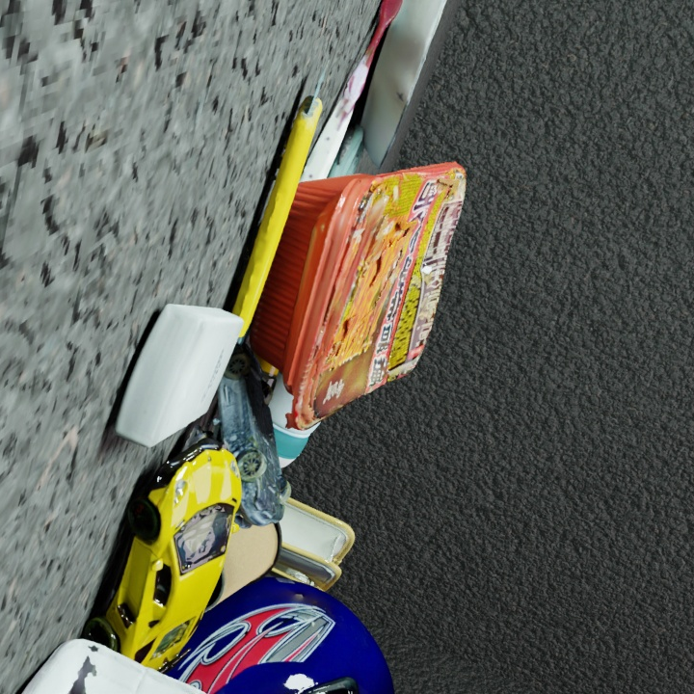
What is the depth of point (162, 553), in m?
0.471
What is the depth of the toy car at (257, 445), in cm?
55.7
